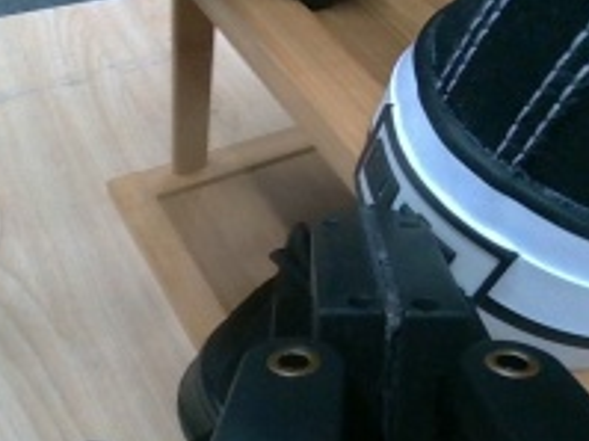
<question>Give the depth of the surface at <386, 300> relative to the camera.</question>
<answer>84 mm, roughly.</answer>
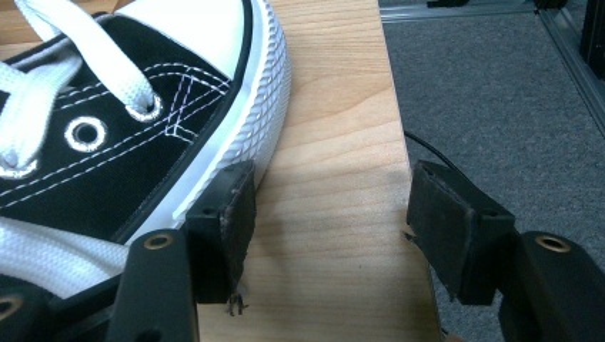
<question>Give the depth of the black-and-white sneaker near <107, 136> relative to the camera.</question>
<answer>96 mm, roughly.</answer>
